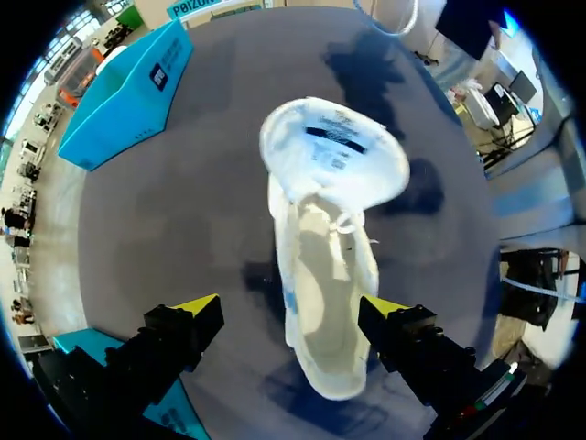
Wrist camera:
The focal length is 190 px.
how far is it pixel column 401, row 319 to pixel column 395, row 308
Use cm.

About 1.3 cm

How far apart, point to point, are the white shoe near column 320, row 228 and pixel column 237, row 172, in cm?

About 13.9 cm

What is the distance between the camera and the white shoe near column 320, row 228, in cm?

About 22.2 cm

